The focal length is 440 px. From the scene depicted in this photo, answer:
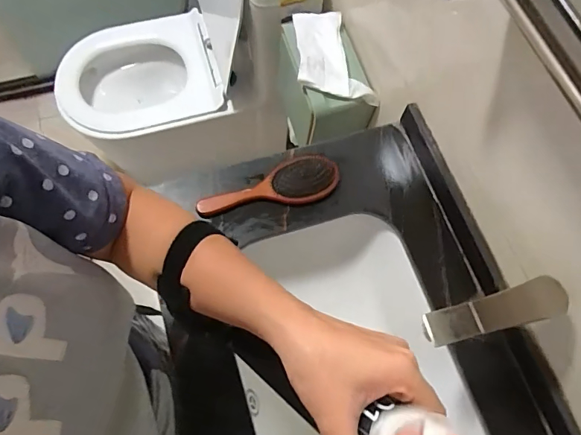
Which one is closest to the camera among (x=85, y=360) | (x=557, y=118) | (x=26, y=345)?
(x=26, y=345)

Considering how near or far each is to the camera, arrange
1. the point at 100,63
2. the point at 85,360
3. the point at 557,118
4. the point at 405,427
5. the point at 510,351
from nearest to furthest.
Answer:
the point at 405,427 → the point at 85,360 → the point at 557,118 → the point at 510,351 → the point at 100,63

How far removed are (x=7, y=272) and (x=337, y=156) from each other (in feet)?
1.87

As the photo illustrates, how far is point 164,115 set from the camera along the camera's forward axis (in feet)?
4.08

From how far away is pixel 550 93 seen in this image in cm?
45.2

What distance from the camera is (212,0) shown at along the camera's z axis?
1.27 m

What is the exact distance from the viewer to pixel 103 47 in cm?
125.9

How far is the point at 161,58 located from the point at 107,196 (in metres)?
1.12

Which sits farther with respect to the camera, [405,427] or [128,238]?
[128,238]

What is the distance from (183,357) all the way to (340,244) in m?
0.29

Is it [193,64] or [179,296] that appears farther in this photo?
[193,64]

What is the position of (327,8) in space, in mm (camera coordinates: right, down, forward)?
(79, -445, 933)

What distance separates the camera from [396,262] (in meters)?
0.69

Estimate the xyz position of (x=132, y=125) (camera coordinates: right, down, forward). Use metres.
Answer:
(-0.452, -0.263, 1.251)

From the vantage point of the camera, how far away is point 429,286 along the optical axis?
72.6 centimetres

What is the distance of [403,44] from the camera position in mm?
935

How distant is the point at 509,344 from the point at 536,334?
1.93 inches

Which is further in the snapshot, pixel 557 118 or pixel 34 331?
pixel 557 118

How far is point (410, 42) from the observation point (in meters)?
0.93

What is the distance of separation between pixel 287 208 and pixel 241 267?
360mm

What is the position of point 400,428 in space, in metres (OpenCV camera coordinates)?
(0.063, 0.121, 0.251)

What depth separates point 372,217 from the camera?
2.319ft

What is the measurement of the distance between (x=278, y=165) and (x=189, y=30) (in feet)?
2.70
